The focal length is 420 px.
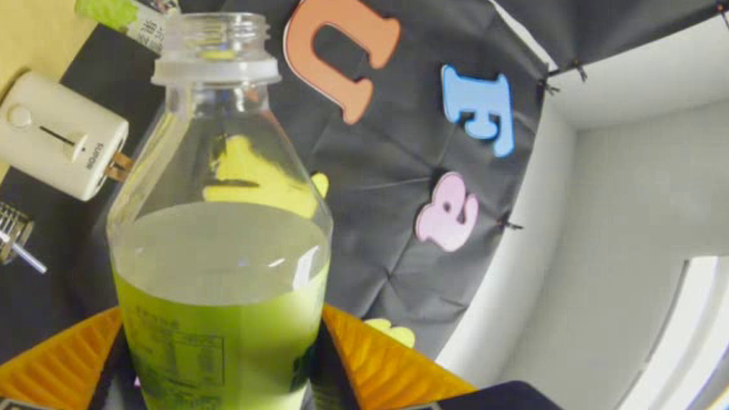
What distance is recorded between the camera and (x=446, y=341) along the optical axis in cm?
139.4

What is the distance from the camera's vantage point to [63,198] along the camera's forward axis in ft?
2.078

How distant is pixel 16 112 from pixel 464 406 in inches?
21.31

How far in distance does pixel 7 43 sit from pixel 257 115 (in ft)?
1.671

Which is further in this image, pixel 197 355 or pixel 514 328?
pixel 514 328

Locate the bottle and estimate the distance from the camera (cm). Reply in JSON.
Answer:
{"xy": [220, 235], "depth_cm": 9.2}

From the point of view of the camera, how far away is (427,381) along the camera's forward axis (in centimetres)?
10.8

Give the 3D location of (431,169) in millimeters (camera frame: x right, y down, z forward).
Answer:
(191, -108, 1159)

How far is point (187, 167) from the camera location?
0.302 feet

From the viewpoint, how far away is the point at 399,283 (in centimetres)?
118.4

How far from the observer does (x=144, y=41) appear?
0.465 metres

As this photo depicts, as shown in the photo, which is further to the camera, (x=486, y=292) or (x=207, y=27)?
(x=486, y=292)

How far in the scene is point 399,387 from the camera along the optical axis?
10.4 centimetres

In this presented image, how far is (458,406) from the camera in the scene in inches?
3.49

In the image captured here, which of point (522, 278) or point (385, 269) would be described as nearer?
point (385, 269)

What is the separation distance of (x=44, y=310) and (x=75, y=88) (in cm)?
53.7

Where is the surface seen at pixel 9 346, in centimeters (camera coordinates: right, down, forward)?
(-69.5, 40.2, 59.2)

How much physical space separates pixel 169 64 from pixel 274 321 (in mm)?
79
